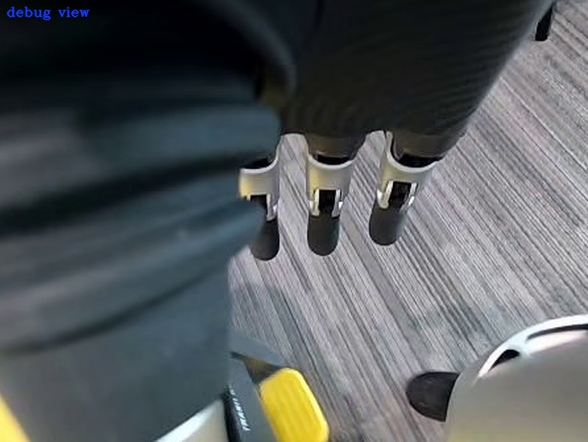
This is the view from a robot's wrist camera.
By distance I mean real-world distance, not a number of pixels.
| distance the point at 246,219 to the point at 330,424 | 58.2 centimetres |
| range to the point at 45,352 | 4.9 centimetres |
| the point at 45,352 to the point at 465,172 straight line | 65.2 centimetres |
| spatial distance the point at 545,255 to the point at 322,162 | 51.9 centimetres |
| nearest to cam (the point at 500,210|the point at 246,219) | the point at 246,219 |
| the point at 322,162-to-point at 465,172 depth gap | 48.6 centimetres |
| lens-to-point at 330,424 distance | 55.6 centimetres |
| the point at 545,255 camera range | 53.2 centimetres |
